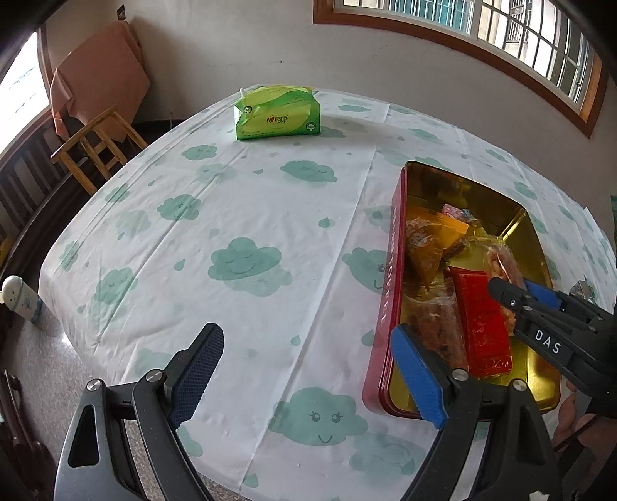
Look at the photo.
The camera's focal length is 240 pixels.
Q: Is the spot at pixel column 183, row 343 nearer the camera than the spot at pixel column 255, row 411, or is it the reverse?
A: Comparing the spot at pixel column 183, row 343 with the spot at pixel column 255, row 411, the nearer to the camera is the spot at pixel column 255, row 411.
Q: Next, the distance between the spot at pixel column 308, row 70 and the spot at pixel column 187, row 447. Measure in cm.
A: A string stretched from the spot at pixel column 308, row 70 to the spot at pixel column 187, row 447 would measure 141.9 cm.
Q: Range to the spot at pixel column 308, row 70? Measure in cm.
A: The spot at pixel column 308, row 70 sits 95.1 cm from the camera.
